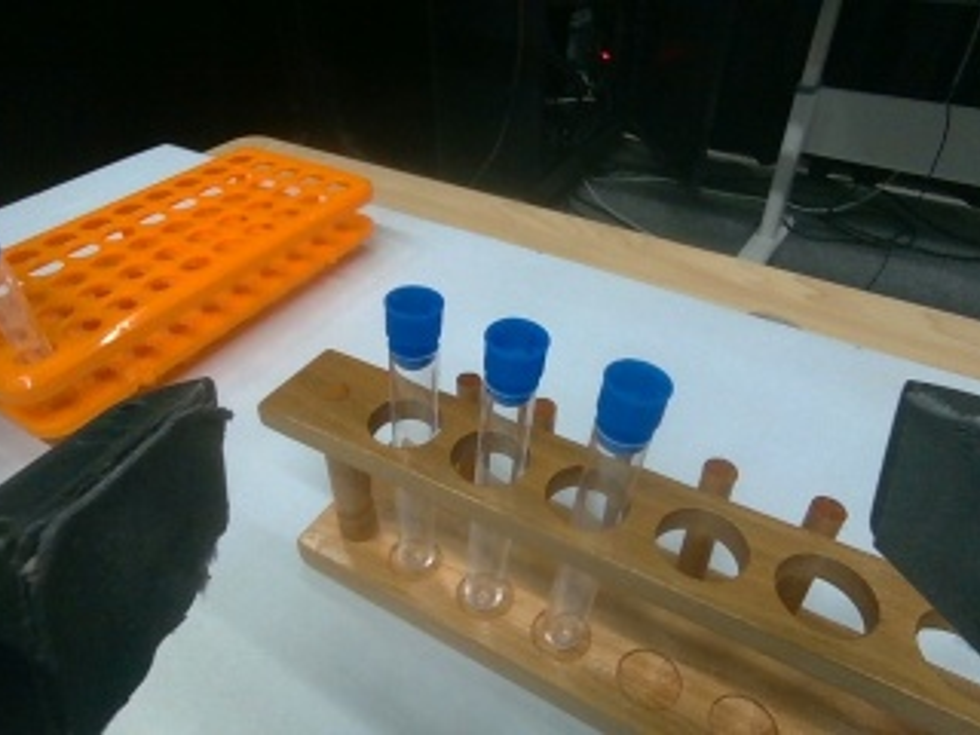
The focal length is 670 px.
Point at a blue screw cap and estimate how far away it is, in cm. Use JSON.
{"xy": [414, 304], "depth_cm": 18.6}
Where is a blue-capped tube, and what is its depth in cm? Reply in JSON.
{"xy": [635, 390], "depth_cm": 15.3}
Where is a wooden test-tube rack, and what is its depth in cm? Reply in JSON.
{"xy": [712, 659], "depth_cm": 21.5}
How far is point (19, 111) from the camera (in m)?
1.095
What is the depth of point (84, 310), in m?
0.322
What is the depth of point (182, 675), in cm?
22.9
